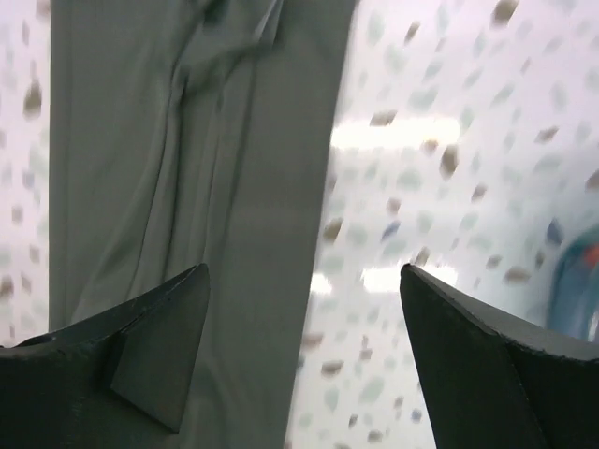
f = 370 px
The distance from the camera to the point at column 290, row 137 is 0.28m.
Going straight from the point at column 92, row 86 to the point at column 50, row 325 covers 0.21m.
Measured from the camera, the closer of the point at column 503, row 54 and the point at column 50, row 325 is the point at column 503, row 54.
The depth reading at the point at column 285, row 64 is 0.28m.
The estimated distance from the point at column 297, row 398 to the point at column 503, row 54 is 0.32m.
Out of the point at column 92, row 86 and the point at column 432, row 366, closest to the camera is the point at column 432, row 366.
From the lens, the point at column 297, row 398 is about 0.32m away.
